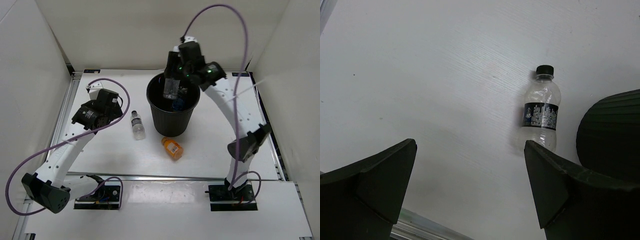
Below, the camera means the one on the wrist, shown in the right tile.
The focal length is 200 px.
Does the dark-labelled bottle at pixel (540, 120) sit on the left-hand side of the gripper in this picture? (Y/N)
N
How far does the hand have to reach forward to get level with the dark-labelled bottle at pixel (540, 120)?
Looking down the gripper's axis, the fingertips are behind the dark-labelled bottle at pixel (540, 120) by 4.7 in.
